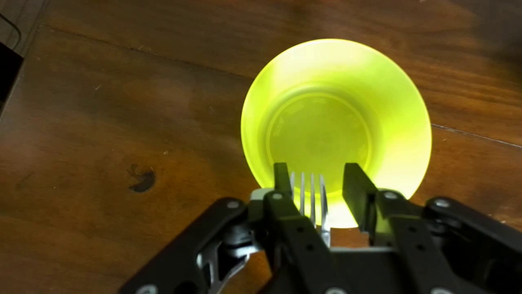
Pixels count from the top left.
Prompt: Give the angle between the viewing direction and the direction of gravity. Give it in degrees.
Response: 11°.

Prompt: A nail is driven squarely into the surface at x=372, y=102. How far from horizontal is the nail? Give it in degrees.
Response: 12°.

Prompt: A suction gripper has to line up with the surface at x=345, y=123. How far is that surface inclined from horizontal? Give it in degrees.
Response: 3°.

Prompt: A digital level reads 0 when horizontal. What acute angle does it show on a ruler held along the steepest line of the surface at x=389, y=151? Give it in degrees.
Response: 75°.

